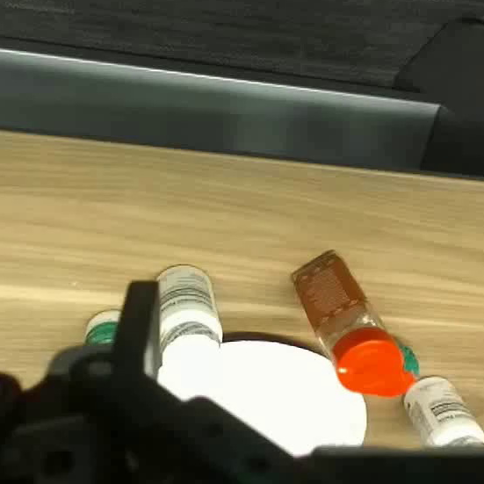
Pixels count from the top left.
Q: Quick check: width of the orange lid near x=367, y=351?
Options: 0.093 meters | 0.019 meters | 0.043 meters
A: 0.043 meters
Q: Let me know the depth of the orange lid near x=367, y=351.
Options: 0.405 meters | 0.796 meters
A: 0.405 meters
